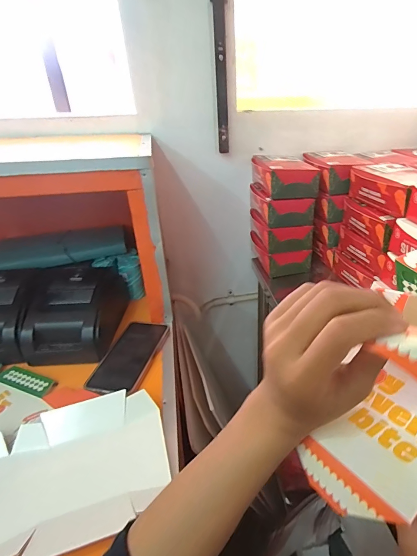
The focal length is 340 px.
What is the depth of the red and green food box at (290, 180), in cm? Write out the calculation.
Endpoints: (252, 177), (320, 177)
Actual span ≈ 16.0 cm
Apparent span = 320 − 252 = 68 px
Distance = focal length × actual span ÷ apparent span = 340 × 16.0 ÷ 68 = 80.0 cm
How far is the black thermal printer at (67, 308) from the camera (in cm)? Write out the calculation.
Endpoints: (23, 315), (124, 315)
Actual span ≈ 18.5 cm
Apparent span = 124 − 23 = 101 px
Distance = focal length × actual span ÷ apparent span = 340 × 18.5 ÷ 101 = 62.3 cm
